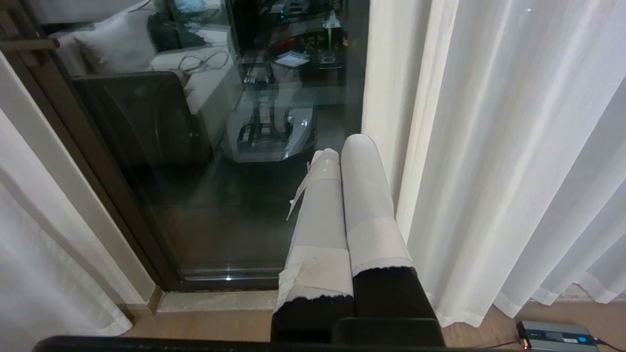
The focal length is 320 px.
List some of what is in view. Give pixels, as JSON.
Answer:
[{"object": "cable", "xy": [604, 342]}, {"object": "glass", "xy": [205, 195]}]

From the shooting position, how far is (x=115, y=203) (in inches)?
39.19

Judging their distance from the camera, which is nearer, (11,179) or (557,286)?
(11,179)

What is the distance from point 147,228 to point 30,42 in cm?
61.9

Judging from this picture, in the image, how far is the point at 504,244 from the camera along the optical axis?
2.730ft

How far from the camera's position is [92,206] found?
0.955m

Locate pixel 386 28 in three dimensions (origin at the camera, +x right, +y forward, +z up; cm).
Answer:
(11.6, 51.4, 24.4)

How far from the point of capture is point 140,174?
3.144ft

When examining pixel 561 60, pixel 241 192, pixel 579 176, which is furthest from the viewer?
pixel 241 192

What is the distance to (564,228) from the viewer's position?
0.845m

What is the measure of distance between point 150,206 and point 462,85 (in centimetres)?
98.0

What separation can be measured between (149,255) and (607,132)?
1395 mm

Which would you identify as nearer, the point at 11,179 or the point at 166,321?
the point at 11,179

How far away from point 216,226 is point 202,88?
517mm

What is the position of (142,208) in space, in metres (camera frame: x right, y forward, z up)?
(-0.571, 1.027, -0.102)

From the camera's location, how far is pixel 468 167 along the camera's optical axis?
76.3 cm

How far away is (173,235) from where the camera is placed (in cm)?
113.6

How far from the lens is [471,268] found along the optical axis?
89.3 cm
